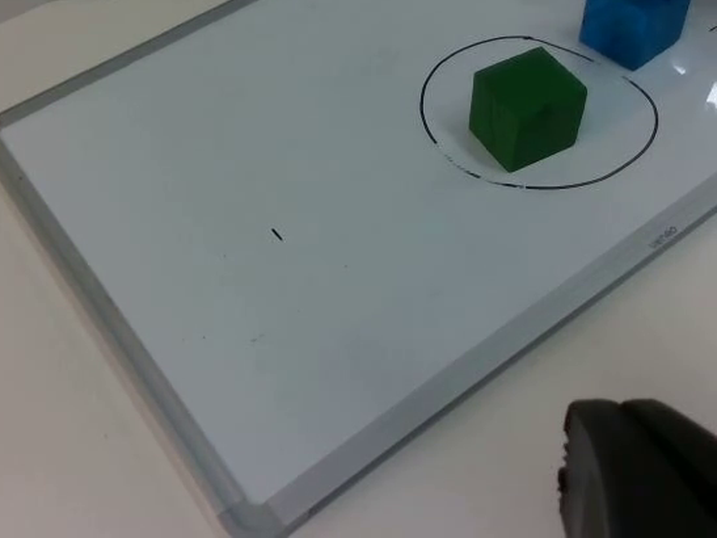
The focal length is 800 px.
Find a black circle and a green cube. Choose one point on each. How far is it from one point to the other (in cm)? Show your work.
Black circle: pixel (547, 184), depth ~ 50.7 cm
Green cube: pixel (527, 108), depth ~ 48.2 cm
Gap across the image ~ 4.8 cm
Depth gap = 50.7 - 48.2 = 2.5 cm
Distance = sqrt(gap across the image**2 + depth gap**2) = sqrt(4.8**2 + 2.5**2) = 5.4 cm
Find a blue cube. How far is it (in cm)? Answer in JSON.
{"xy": [637, 12], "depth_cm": 53.8}
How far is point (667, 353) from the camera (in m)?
0.43
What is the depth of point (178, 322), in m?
0.47
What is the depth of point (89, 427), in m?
0.43
